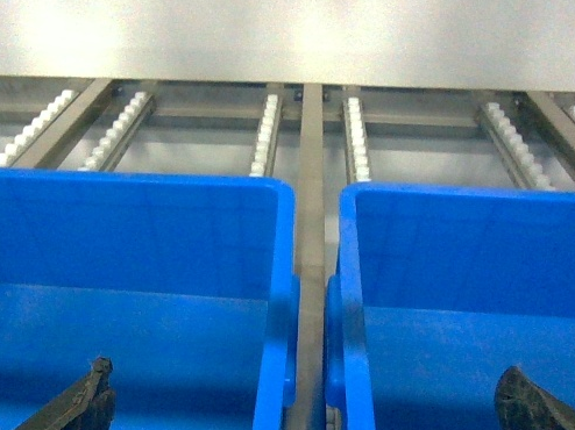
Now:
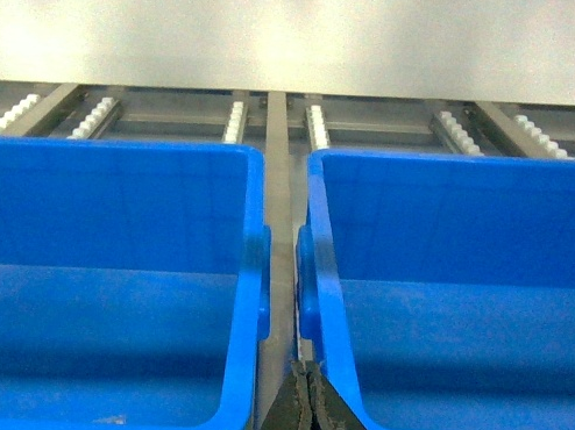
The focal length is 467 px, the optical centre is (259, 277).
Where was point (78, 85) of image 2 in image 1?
[112, 80]
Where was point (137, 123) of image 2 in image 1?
[171, 118]
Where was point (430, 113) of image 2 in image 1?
[475, 104]
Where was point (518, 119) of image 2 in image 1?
[574, 110]
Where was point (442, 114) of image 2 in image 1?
[489, 106]
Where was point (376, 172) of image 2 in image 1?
[412, 207]
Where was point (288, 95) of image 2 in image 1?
[324, 87]
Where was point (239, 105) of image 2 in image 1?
[273, 98]
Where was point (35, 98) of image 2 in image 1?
[70, 94]
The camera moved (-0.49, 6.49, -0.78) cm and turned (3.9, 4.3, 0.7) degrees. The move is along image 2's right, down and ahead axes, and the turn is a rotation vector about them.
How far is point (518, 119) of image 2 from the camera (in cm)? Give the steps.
Same point in image 1: (574, 110)
Lens distortion: small
Corrected for the turn = (574, 110) rotated by (-3.9, -4.3, -0.7) degrees = (518, 148)
Disparity in y = 148 - 119 = 29 px
Pixels from centre = 148 - 277 = -129 px
Depth = (focal length * move down - pixels from centre * move ahead) / disparity = (467 * 6.49 - (-129) * (-0.78)) / 29 = (3030.83 - 100.62) / 29 = 2930.21 / 29 = 101.0 cm
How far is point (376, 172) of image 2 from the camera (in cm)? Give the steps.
Same point in image 1: (412, 207)
Lens distortion: small
Corrected for the turn = (412, 207) rotated by (-3.9, -4.3, -0.7) degrees = (372, 239)
Disparity in y = 239 - 172 = 67 px
Pixels from centre = 239 - 277 = -38 px
Depth = (focal length * move down - pixels from centre * move ahead) / disparity = (467 * 6.49 - (-38) * (-0.78)) / 67 = (3030.83 - 29.64) / 67 = 3001.19 / 67 = 44.8 cm
